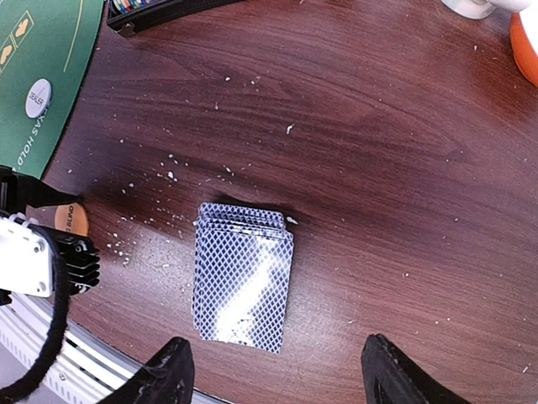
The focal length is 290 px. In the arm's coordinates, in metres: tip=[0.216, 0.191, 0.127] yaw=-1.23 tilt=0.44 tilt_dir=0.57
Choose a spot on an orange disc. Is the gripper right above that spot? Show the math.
Orange disc: at (71, 216)
Going straight down, the gripper lands at: (291, 285)
Offset right in the image ≈ -0.214 m
Offset up in the image ≈ 0.044 m
Image right, in the arm's axes = (cos(yaw), sin(yaw)) = (cos(-1.23), sin(-1.23)) = (0.334, -0.942)
Image up, in the arm's axes = (-sin(yaw), cos(yaw)) = (0.942, 0.334)
Move = offset right * image right + offset up * image up = -0.214 * (0.334, -0.942) + 0.044 * (0.942, 0.334) = (-0.030, 0.216) m
Goal = tip + move = (0.216, 0.191) + (-0.030, 0.216) = (0.186, 0.407) m
Length of the move = sqrt((-0.030)^2 + 0.216^2) = 0.218 m
Lined up (within 0.02 m)? 0.218 >= 0.02, so no
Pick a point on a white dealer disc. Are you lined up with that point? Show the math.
White dealer disc: at (38, 100)
Going straight down, the gripper lands at: (291, 285)
Offset right in the image ≈ -0.285 m
Offset up in the image ≈ 0.177 m
Image right, in the arm's axes = (cos(yaw), sin(yaw)) = (cos(-1.23), sin(-1.23)) = (0.334, -0.942)
Image up, in the arm's axes = (-sin(yaw), cos(yaw)) = (0.942, 0.334)
Move = offset right * image right + offset up * image up = -0.285 * (0.334, -0.942) + 0.177 * (0.942, 0.334) = (0.072, 0.328) m
Goal = tip + move = (0.216, 0.191) + (0.072, 0.328) = (0.288, 0.519) m
Length of the move = sqrt(0.072^2 + 0.328^2) = 0.336 m
Lined up (within 0.02 m)? 0.336 >= 0.02, so no
